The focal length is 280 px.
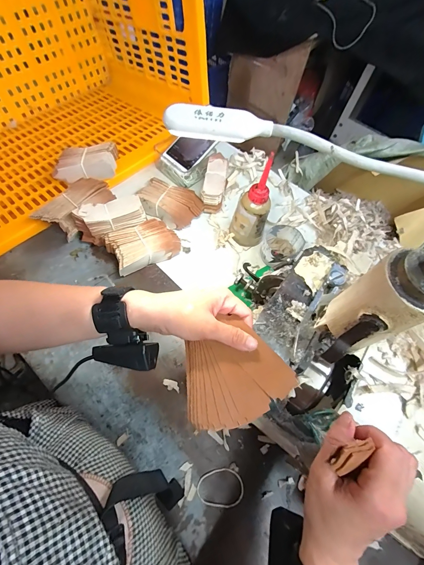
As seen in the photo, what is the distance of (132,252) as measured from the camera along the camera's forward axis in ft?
1.527

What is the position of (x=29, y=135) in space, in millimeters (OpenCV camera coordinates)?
(-439, -352, 666)

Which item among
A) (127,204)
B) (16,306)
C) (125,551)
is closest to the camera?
(125,551)

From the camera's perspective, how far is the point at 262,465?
1.262 ft

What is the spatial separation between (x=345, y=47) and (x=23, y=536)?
1.625m

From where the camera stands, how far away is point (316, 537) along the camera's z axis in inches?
9.02

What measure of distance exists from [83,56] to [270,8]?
107.5 cm

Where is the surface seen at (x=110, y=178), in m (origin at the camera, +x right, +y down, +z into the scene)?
(-0.203, -0.207, 0.554)

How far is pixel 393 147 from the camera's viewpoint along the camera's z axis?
2.850ft

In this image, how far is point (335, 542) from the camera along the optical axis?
0.222m

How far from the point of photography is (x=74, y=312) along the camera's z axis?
0.281m

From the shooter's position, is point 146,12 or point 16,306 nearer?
point 16,306

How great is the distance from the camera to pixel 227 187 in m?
0.604

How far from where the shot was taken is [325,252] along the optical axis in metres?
0.386

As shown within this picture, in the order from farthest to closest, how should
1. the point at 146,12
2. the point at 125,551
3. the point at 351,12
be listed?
the point at 351,12
the point at 146,12
the point at 125,551

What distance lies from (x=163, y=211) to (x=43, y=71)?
0.521 m

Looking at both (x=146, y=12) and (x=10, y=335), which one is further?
(x=146, y=12)

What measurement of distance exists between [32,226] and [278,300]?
1.469ft

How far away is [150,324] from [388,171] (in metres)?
0.248

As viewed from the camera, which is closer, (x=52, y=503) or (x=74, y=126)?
(x=52, y=503)

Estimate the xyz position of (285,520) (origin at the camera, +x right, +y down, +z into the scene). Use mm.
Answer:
(75, 245, 279)

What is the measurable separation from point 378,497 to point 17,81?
972 millimetres

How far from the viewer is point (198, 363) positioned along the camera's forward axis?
0.917ft
